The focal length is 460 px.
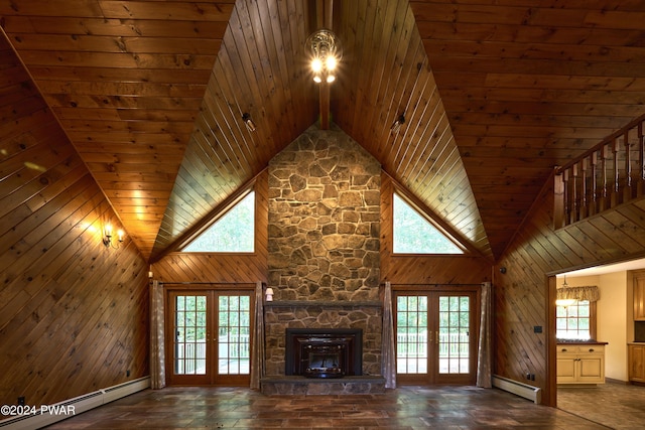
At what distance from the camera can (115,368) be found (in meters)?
6.89

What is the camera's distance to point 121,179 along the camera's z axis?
5.88m

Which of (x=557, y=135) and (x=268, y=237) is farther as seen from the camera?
(x=268, y=237)

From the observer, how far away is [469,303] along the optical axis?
837cm

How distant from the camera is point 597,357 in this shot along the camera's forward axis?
25.9 feet

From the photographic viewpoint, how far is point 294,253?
26.5 feet

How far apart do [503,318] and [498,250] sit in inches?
46.4

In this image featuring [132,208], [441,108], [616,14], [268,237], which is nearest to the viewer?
[616,14]

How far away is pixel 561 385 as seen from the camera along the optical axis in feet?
26.1

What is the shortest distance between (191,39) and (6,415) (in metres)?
4.13

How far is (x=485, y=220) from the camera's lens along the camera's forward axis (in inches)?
275

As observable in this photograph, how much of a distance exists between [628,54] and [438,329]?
5348 mm

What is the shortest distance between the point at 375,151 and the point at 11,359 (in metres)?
5.89

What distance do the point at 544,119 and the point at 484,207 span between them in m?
1.83

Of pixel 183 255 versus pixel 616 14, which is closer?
pixel 616 14

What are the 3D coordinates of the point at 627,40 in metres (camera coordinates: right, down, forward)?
(2.78, -1.59, 4.24)

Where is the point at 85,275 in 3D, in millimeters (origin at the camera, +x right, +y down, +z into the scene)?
(-3074, 783, 6012)

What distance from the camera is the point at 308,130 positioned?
836cm

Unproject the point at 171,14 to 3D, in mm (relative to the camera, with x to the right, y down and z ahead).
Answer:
(-1252, -1667, 3857)

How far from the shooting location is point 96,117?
480 cm

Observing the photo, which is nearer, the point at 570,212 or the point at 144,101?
the point at 144,101

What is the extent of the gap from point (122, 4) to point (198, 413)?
16.0ft

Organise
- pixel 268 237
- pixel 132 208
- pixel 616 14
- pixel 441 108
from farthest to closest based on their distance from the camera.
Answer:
pixel 268 237, pixel 132 208, pixel 441 108, pixel 616 14
